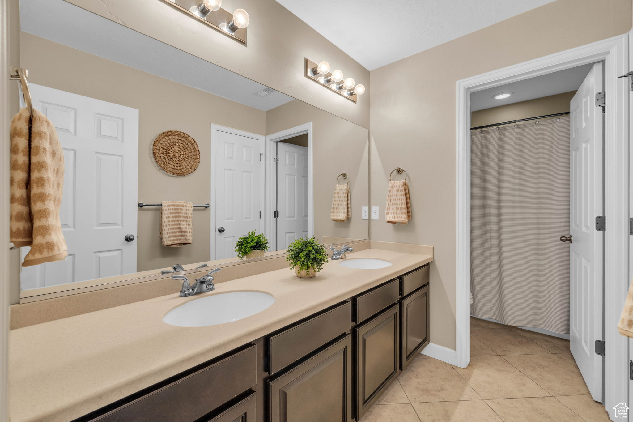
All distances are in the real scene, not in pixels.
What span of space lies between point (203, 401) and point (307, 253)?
0.80m

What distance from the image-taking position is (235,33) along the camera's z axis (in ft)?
4.83

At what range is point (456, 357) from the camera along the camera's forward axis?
2.07m

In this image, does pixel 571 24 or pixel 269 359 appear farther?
pixel 571 24

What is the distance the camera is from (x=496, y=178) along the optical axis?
270cm

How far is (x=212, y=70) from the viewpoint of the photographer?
1.40m

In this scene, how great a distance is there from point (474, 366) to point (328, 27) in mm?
2601

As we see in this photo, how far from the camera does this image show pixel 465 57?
203 cm

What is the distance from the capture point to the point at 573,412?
158cm

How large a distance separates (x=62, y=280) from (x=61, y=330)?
0.62 feet

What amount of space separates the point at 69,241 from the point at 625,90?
8.40 ft

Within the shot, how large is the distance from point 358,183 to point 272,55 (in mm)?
1193

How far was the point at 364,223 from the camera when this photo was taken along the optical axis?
2.49 m

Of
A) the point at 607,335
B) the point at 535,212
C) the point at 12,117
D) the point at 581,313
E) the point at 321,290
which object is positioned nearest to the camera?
the point at 12,117

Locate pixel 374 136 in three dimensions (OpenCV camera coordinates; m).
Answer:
(0.51, -0.65, 2.51)

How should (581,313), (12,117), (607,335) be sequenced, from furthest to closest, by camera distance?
(581,313), (607,335), (12,117)

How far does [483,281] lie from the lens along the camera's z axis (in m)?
2.77

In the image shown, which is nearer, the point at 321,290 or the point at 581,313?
the point at 321,290

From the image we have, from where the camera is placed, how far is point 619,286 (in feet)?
4.78

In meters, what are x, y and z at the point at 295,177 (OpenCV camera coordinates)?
(-0.14, -0.22, 1.88)

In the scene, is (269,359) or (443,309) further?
(443,309)

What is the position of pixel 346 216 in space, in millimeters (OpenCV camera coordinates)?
(243, 45, 2328)

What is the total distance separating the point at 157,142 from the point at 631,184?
2.25 m
